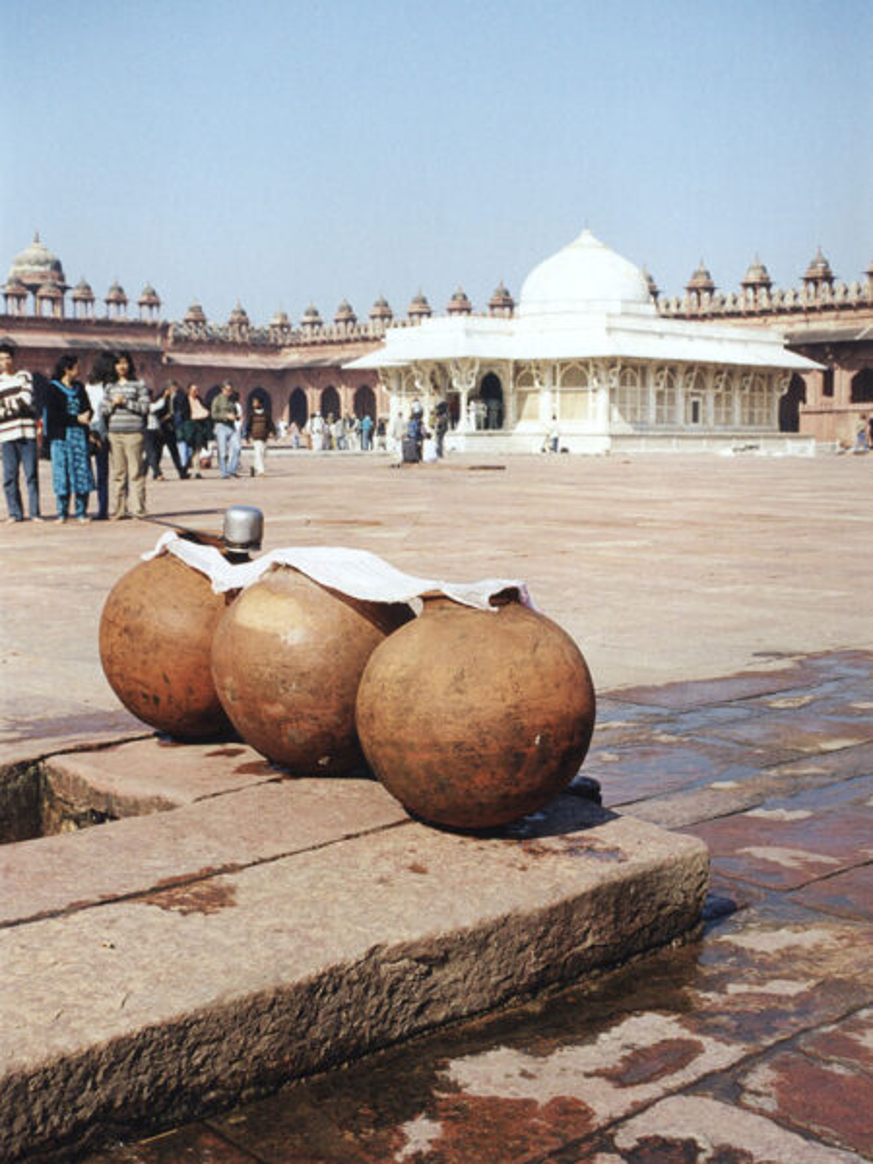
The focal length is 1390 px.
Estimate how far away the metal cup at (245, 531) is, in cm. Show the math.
Opposite edges: (242, 505), (242, 551)
Real size ≈ 9.4 cm
Apparent size = 551 - 505 = 46 px
Distance from the camera = focal length · real size / apparent size = 1390 · 9.4 / 46 = 284.0 cm
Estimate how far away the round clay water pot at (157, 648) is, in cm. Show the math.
Opposite edges: (165, 555), (165, 736)
Real size ≈ 35.1 cm
Apparent size = 736 - 555 = 181 px
Distance from the camera = focal length · real size / apparent size = 1390 · 35.1 / 181 = 269.6 cm
